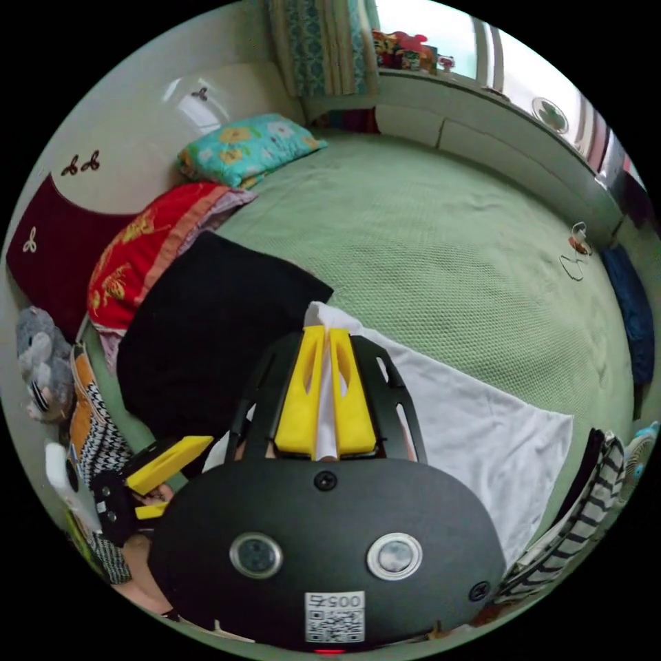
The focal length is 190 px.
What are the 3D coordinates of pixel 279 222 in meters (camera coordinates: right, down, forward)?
(-0.136, -0.289, 0.442)

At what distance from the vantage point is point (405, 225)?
0.380 meters

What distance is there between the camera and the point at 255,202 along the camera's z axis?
51.6 centimetres

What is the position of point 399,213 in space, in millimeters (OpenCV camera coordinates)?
(165, -295, 404)

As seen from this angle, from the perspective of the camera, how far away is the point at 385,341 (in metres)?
0.269

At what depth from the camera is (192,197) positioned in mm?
425

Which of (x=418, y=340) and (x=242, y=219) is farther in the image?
(x=242, y=219)

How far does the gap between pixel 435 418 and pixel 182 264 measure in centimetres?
50.7

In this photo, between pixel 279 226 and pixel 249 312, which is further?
pixel 279 226

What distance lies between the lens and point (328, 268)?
0.355 m

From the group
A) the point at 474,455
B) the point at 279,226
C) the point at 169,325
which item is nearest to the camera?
the point at 474,455

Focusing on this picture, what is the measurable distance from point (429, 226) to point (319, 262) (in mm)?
279

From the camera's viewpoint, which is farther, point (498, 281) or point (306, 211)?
point (306, 211)

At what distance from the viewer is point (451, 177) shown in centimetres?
51.2

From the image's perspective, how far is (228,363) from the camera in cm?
25.4

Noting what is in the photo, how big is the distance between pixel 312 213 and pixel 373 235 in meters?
0.188

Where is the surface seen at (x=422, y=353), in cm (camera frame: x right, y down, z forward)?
(13.7, 2.9, 27.1)

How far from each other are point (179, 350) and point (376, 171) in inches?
30.58

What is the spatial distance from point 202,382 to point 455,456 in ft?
1.248

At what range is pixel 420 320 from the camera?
0.292 m

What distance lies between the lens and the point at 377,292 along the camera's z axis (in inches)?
12.68

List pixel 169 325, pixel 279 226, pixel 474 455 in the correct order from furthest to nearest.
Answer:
pixel 279 226 > pixel 169 325 > pixel 474 455

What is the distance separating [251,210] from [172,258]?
0.277 meters
